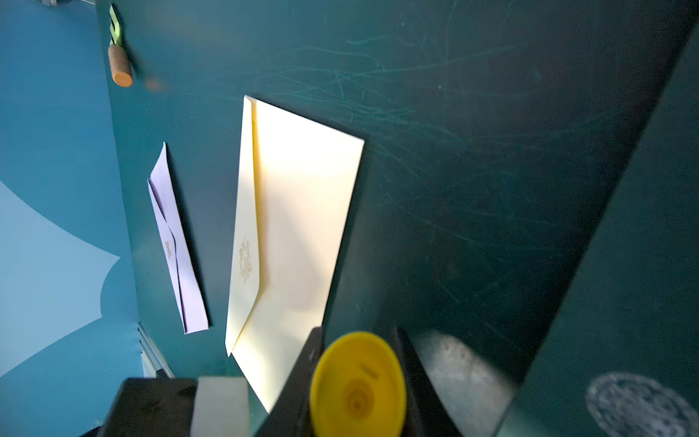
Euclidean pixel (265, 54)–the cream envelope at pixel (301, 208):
95 mm
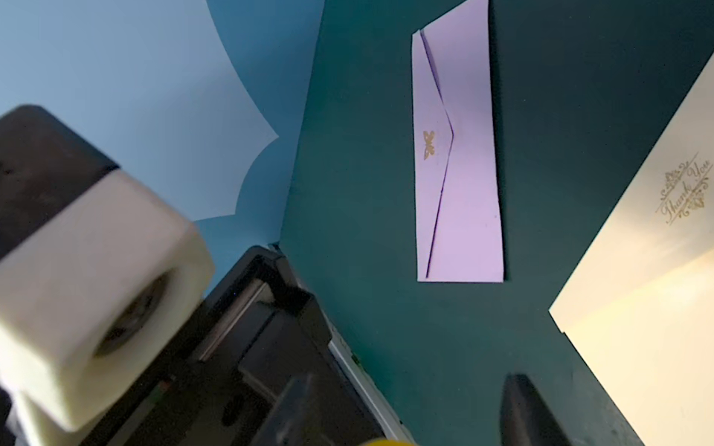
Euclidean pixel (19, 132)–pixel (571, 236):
287 mm
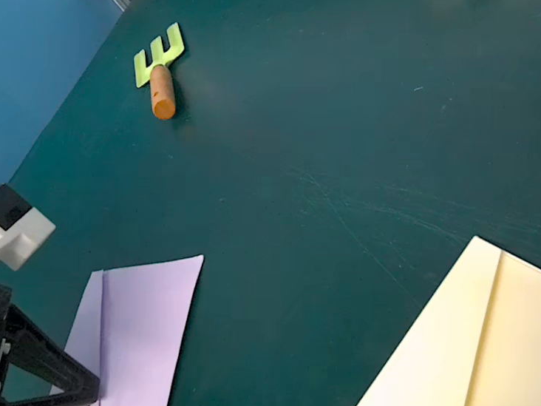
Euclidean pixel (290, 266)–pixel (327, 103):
135 mm
